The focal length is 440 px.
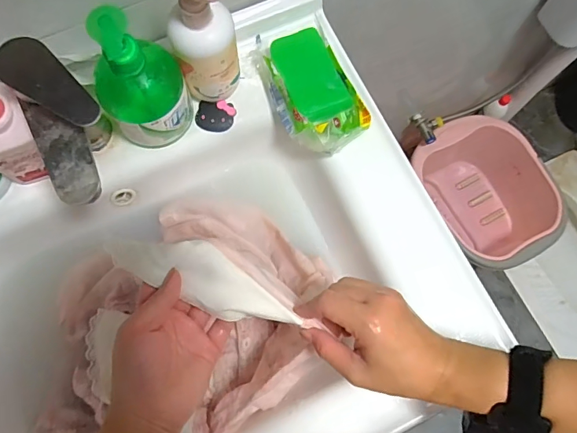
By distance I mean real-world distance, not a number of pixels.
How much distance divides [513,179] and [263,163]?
991 millimetres

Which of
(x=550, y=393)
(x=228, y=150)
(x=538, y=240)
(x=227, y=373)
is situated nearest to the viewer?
(x=550, y=393)

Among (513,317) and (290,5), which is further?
(513,317)

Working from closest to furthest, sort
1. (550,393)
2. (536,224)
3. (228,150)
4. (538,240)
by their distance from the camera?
(550,393), (228,150), (538,240), (536,224)

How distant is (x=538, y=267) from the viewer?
1.281m

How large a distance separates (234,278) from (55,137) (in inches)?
7.45

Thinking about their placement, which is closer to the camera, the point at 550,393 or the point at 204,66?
the point at 550,393

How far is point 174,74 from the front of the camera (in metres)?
0.424

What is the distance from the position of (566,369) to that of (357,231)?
0.234 m

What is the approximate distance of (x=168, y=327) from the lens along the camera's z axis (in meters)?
0.345

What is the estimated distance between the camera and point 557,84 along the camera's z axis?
149.3cm

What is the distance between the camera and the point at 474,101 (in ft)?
4.156

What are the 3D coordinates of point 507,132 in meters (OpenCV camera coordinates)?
(0.607, -0.233, 1.200)

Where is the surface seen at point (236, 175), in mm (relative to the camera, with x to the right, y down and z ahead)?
(-63, -50, 532)

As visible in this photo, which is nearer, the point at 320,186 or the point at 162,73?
the point at 162,73

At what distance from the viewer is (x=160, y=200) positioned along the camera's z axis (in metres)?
0.519

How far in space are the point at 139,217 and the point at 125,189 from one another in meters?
0.038

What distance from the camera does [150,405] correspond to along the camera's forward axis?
11.74 inches

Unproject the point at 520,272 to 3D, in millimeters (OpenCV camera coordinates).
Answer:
(672, 162, 1256)

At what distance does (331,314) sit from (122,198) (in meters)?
0.299

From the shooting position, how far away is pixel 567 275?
1.362 metres

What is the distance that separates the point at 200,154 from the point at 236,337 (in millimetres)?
215

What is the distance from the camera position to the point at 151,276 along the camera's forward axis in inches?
13.62
